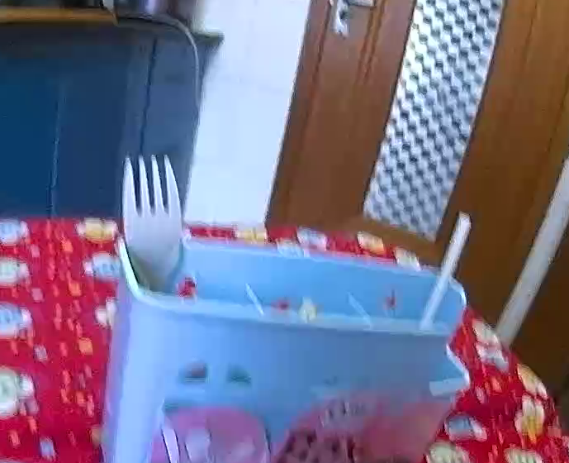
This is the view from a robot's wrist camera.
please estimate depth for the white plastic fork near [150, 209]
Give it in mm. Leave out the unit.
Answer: 218
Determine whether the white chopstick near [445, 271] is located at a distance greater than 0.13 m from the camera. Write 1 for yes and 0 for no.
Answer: 1
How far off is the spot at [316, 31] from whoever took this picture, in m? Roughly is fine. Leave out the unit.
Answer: 1.51
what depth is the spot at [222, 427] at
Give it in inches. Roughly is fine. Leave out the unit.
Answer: 8
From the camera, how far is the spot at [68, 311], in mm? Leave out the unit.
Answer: 337
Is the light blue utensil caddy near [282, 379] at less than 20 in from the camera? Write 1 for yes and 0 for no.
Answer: 1
